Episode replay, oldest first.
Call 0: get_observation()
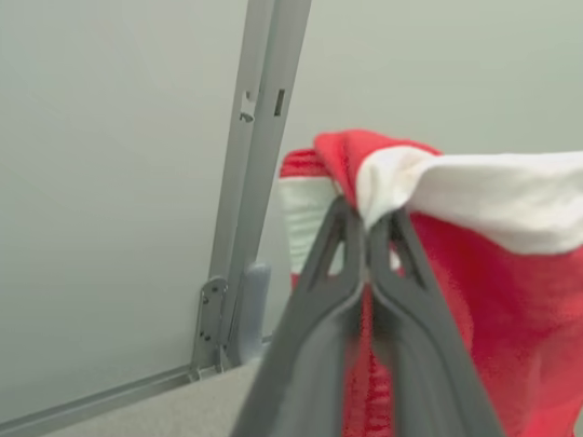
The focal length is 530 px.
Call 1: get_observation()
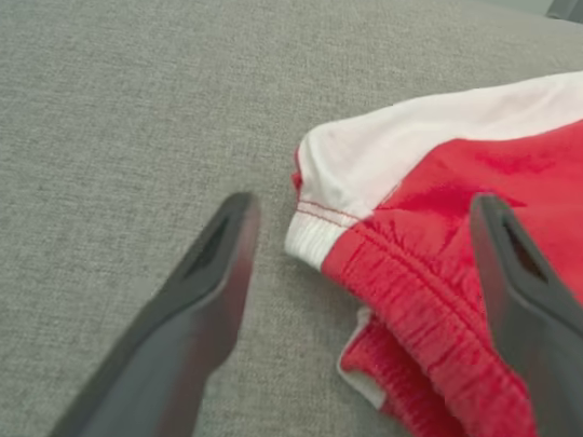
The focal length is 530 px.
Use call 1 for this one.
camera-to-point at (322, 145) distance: 6 inches
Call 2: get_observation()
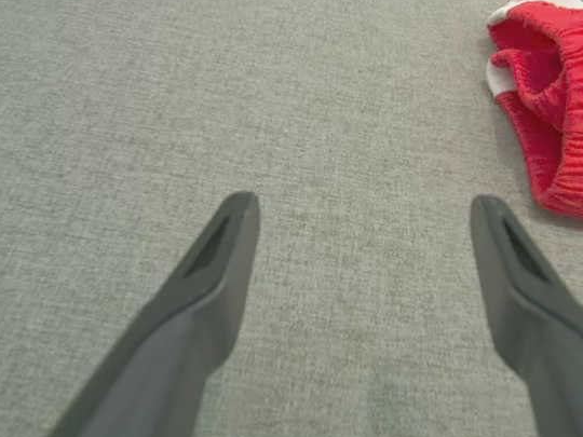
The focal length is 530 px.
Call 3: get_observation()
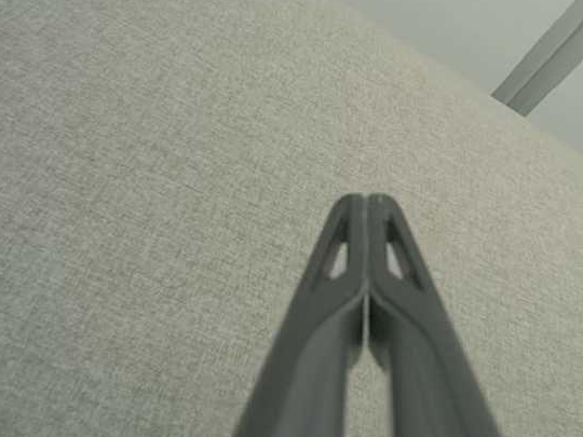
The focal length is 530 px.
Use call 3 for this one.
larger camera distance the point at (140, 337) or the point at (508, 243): the point at (508, 243)
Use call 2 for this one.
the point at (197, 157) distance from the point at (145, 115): 1 inch
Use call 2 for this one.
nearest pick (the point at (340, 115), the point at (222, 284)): the point at (222, 284)
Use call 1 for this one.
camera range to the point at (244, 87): 9 inches
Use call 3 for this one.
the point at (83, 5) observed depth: 10 inches
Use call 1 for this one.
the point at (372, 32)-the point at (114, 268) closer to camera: the point at (114, 268)
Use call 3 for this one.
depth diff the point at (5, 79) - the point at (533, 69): -20 inches
